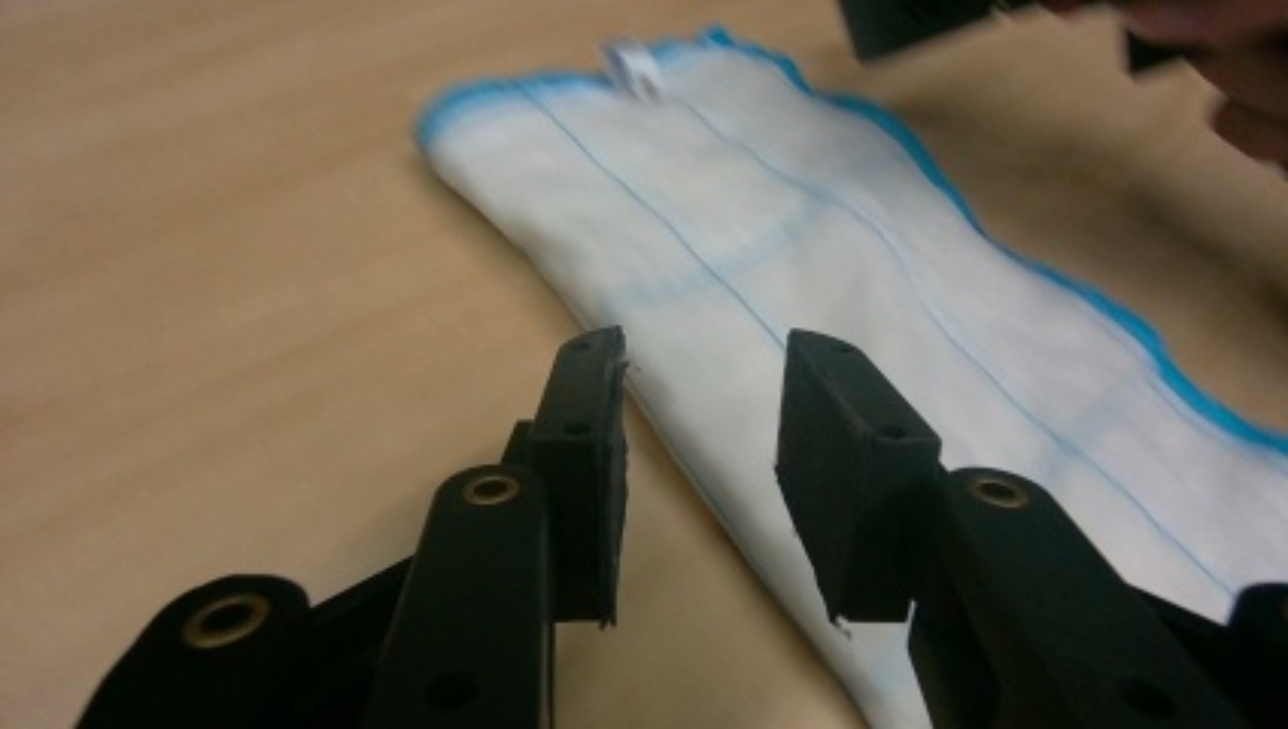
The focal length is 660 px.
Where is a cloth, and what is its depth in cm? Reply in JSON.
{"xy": [730, 211], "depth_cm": 20.4}
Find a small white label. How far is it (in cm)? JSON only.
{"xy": [633, 68], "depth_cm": 21.6}
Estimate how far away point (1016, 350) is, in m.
0.185
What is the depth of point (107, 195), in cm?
18.2
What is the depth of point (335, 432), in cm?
14.8
